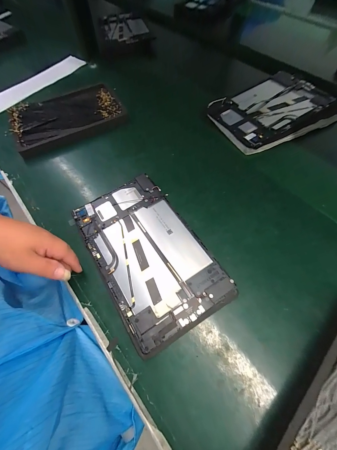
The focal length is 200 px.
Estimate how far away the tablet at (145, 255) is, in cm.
30.3
